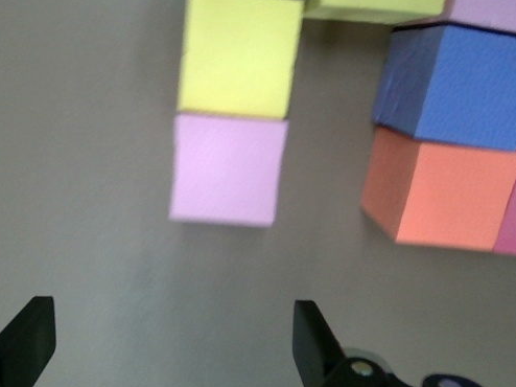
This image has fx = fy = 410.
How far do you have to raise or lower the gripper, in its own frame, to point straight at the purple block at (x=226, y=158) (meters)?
0.063 m up
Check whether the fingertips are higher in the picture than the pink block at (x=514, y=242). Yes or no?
no
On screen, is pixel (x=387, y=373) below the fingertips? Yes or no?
yes
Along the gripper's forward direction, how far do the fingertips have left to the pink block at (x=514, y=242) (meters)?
0.074 m
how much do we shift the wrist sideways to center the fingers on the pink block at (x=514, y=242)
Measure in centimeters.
19.5 cm right
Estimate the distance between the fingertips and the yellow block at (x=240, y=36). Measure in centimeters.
14.2 cm
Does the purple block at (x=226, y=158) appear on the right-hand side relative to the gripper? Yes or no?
yes
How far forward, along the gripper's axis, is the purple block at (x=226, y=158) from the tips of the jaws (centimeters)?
6.3 cm
